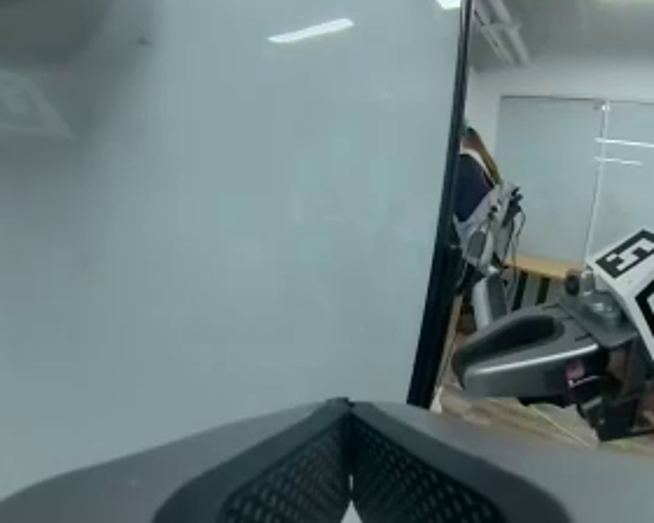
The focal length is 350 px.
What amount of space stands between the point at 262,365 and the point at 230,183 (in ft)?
0.32

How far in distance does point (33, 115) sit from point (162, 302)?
3.13 inches

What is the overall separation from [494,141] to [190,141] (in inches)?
146.54

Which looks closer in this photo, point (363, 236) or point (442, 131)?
point (363, 236)

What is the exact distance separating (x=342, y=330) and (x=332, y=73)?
0.515 feet

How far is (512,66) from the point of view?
3.00 m

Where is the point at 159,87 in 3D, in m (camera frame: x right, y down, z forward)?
(-0.059, -0.060, 0.108)

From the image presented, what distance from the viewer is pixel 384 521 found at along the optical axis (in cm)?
8.9

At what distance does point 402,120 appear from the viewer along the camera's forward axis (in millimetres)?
228

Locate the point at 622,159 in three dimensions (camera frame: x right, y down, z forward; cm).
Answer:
(272.1, -88.5, 257.3)

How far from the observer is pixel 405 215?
10.24 inches

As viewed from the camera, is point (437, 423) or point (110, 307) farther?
point (110, 307)

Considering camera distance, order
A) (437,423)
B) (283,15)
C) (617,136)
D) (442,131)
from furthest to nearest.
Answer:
(617,136)
(442,131)
(283,15)
(437,423)

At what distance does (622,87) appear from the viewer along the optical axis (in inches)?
96.79

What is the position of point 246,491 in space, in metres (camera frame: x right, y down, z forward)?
(-0.017, 0.049, 0.067)

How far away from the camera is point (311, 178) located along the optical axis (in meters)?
0.18

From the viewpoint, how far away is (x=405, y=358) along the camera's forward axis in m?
0.32

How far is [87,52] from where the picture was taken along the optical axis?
0.09 m

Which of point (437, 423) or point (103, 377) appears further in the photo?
point (103, 377)

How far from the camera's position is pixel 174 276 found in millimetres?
132

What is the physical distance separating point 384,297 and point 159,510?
0.725 ft

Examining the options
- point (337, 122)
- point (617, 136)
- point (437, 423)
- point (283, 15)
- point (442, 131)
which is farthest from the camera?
point (617, 136)

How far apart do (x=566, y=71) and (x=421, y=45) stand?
3.77 metres
